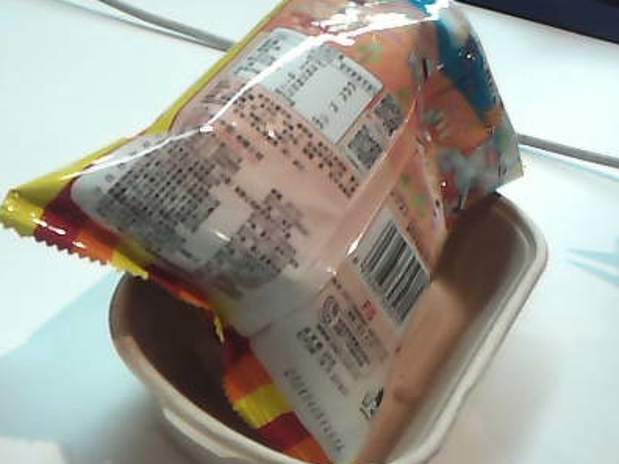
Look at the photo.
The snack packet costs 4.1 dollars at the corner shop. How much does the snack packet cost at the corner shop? 4.1 dollars
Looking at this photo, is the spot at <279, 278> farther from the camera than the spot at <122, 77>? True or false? False
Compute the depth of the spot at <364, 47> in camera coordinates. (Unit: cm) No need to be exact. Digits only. 24
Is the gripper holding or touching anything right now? No gripper is visible
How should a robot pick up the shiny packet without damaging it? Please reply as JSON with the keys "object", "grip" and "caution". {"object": "shiny snack-style packet", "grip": "pinch gently by a crimped end seal or a loose fold", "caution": "avoid squeezing hard, as the packaging could burst or its contents could be crushed"}
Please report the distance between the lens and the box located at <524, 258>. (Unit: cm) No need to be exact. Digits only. 30
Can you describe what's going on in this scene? A shiny, colorful packet printed with small text and a barcode leans in an open, pale container with rounded corners. The container sits on a white surface, with grey cable visible behind it. Bright light reflects off the wrapper.
